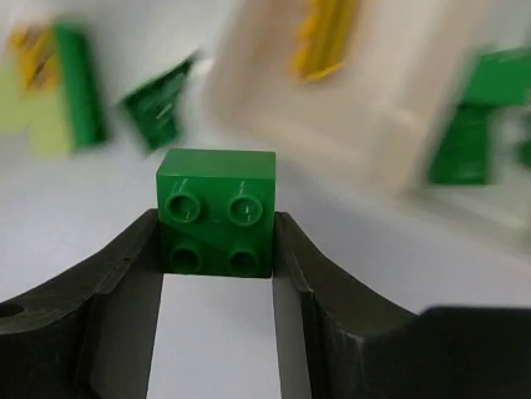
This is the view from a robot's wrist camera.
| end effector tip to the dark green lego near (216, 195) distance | 2 centimetres |
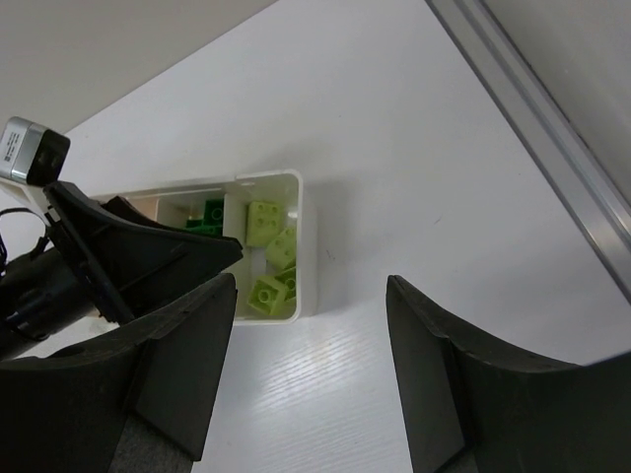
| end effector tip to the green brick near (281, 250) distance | 28 centimetres |
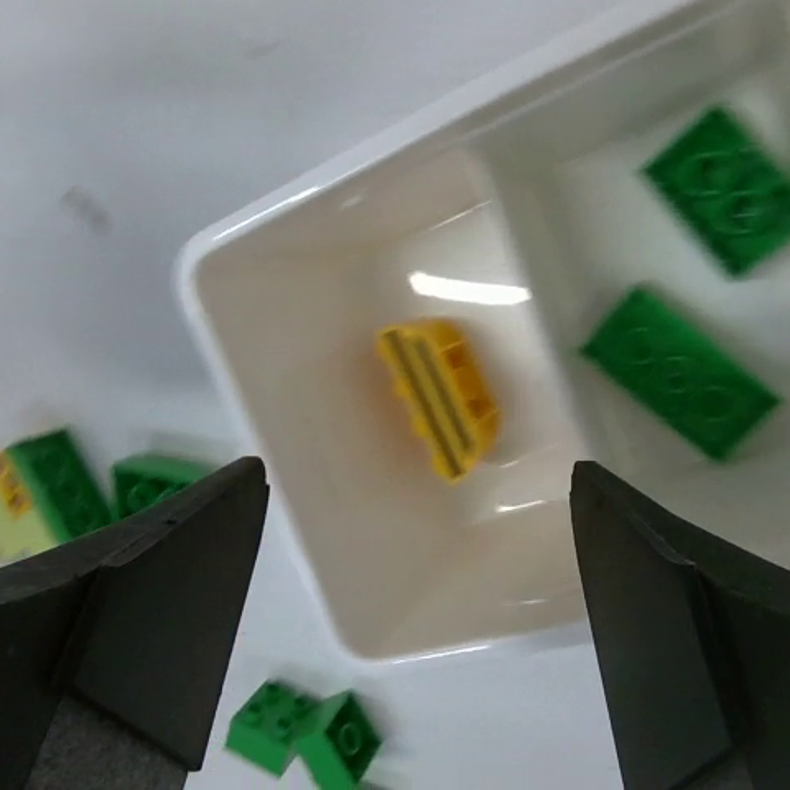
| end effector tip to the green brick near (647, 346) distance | 12 centimetres |
